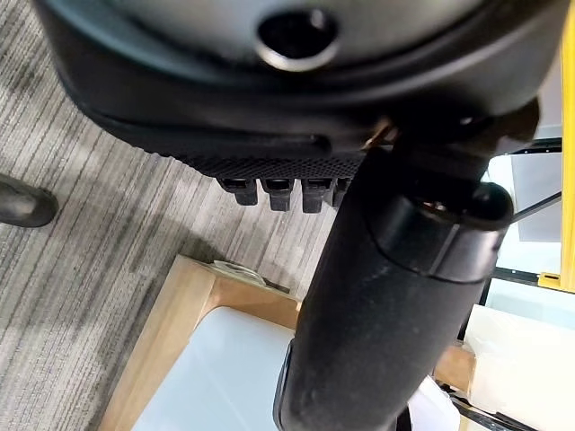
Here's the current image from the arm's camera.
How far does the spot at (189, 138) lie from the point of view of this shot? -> 0.061 meters
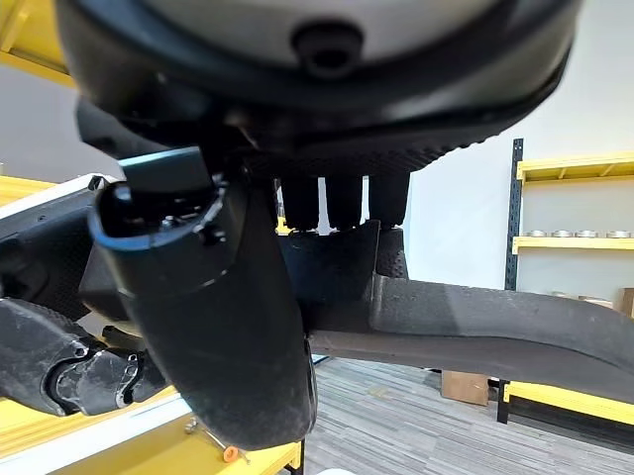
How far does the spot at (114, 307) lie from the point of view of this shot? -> 0.109 meters
